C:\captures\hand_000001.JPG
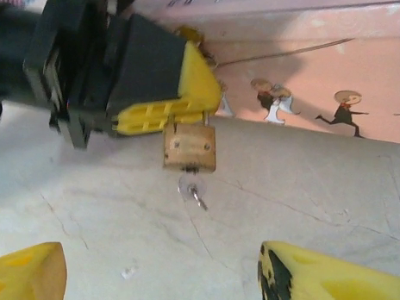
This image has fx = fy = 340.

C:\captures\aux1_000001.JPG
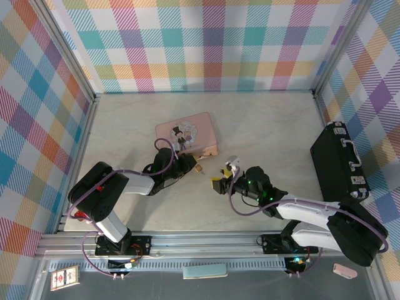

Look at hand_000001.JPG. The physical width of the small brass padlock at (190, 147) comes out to 1.2 inches.
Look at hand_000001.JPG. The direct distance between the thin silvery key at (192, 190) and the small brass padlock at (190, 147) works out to 2.4 inches.
